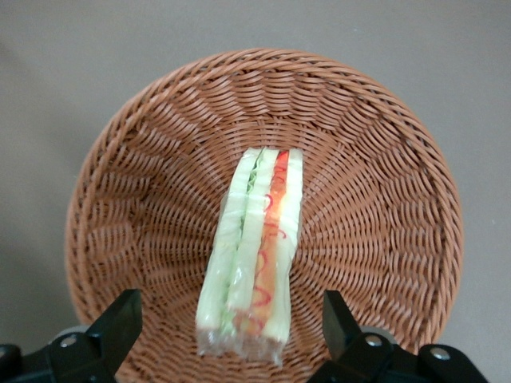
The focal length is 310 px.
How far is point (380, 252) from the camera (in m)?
0.270
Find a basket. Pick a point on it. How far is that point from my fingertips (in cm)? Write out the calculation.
Where the fingertips would meet: pixel (234, 294), depth ≈ 16.3 cm
Basket: pixel (382, 239), depth ≈ 27.0 cm
Ahead = object depth - fingertip depth = 27.0 - 16.3 = 10.7 cm
Right of the fingertips ≈ 12.1 cm
Down from the fingertips ≈ -1.4 cm
Straight-line distance = √(ahead² + right² + down²) = √(10.7² + 12.1² + (-1.4)²) = 16.2 cm
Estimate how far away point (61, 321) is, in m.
0.288
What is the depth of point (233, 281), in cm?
16.0
